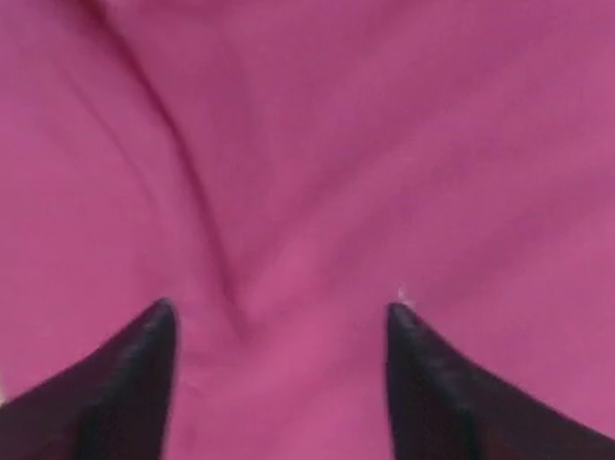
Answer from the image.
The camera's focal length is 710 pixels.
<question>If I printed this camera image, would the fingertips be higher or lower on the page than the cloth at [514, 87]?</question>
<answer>lower</answer>
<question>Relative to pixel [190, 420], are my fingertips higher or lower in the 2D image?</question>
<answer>higher</answer>
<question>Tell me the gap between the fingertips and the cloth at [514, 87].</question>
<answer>12.0 cm</answer>
